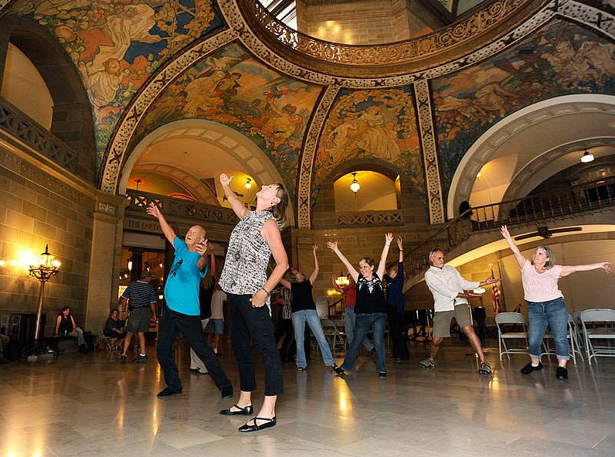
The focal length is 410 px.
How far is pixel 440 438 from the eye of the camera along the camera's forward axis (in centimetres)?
202

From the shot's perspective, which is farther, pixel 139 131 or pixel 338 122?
pixel 338 122

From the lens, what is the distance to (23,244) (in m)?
7.52

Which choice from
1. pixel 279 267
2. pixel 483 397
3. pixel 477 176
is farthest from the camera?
pixel 477 176

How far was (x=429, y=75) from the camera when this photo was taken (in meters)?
11.9

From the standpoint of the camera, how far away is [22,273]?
748 centimetres

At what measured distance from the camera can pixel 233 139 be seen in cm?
1336

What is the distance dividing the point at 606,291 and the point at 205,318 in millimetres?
12865

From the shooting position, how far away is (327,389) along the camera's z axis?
362 centimetres

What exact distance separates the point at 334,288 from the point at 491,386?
34.7ft

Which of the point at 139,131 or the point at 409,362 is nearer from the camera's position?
the point at 409,362

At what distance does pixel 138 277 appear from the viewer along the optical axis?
13.7 metres

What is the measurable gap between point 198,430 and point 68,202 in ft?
27.1

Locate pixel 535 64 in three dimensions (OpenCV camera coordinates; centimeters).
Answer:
(616, -442, 1101)

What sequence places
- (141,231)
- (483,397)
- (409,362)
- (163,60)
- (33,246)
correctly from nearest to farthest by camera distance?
(483,397)
(409,362)
(33,246)
(163,60)
(141,231)

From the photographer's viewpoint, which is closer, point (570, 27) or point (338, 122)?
point (570, 27)

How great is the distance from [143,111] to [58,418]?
902cm

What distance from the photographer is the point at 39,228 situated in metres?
7.95

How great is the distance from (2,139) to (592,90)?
45.3 feet

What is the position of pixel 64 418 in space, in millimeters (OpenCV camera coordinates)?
(-1530, 1196, 2570)

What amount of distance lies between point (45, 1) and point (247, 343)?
8486 millimetres

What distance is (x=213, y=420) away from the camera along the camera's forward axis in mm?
2515

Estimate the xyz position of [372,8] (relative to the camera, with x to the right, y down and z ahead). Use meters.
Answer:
(2.51, -8.46, 15.66)
